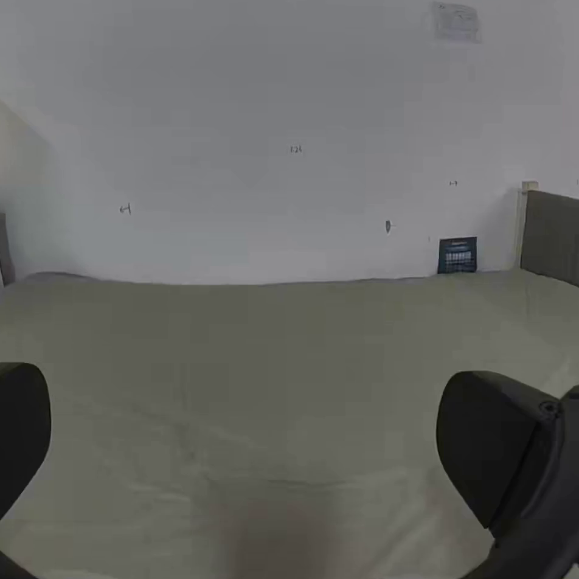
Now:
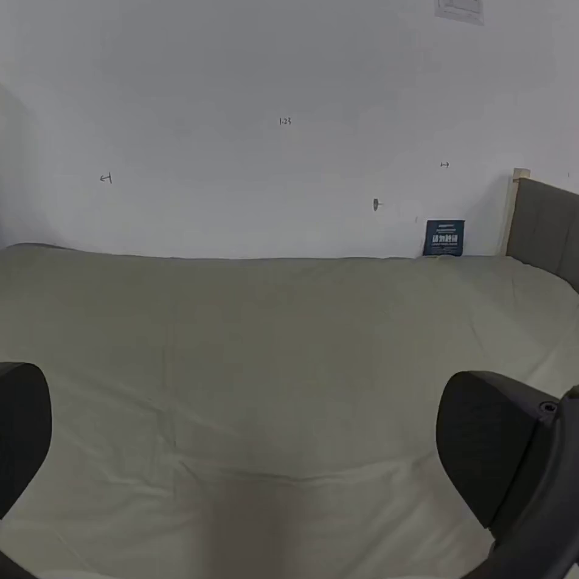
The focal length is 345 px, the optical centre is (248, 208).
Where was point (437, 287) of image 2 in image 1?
[450, 302]
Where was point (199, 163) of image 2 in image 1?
[214, 192]
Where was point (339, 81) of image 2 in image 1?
[345, 108]
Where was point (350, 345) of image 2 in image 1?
[365, 360]
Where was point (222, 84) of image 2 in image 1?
[233, 116]
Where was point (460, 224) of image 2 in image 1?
[473, 241]
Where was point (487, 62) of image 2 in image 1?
[488, 79]
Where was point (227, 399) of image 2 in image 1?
[245, 412]
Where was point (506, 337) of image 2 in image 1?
[520, 345]
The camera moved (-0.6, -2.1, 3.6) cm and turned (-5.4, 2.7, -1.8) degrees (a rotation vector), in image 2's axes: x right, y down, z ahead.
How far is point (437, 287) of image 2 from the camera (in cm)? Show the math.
Same point in image 1: (450, 302)
Lens distortion: too large to triangulate
Depth ≈ 90.9 cm
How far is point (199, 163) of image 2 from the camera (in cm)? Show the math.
Same point in image 1: (214, 192)
Lens distortion: small
Without the rotation = (214, 192) rotated by (5.4, -2.7, 1.8) degrees = (198, 158)
Parallax in y = 158 - 163 = -5 px, too small to triangulate
Depth ≈ 116.5 cm
